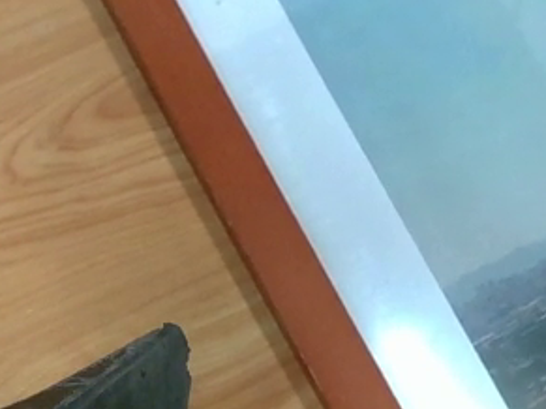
> Give me the range from the camera to pixel [211, 45].
A: 1.328 m B: 0.628 m C: 0.297 m
C: 0.297 m
> Depth of pixel [94, 6] from the viewer?
A: 0.312 m B: 0.577 m
A: 0.312 m
> Estimate the distance that separates pixel [66, 331] and pixel [57, 141].
A: 0.066 m B: 0.032 m
A: 0.066 m
